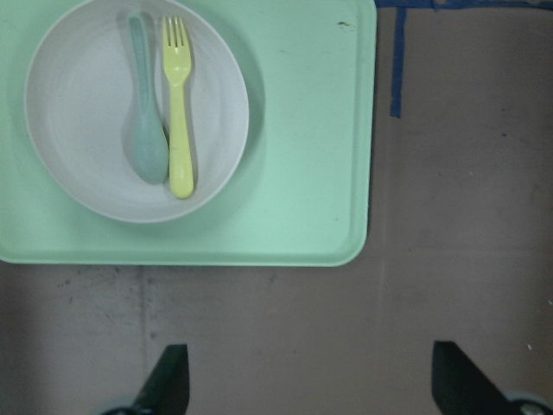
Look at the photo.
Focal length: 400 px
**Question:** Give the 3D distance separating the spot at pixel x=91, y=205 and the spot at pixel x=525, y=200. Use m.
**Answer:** My estimate is 0.426 m.

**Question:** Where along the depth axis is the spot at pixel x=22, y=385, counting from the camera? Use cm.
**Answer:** Its depth is about 42.9 cm.

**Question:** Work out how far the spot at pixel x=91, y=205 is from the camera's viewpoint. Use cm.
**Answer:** It's roughly 37.5 cm from the lens.

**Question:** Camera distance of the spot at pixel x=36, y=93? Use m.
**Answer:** It's roughly 0.362 m from the lens.

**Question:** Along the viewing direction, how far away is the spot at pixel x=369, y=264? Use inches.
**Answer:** The depth is 16.3 in.

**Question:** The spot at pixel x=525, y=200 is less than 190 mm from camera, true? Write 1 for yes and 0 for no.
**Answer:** 0

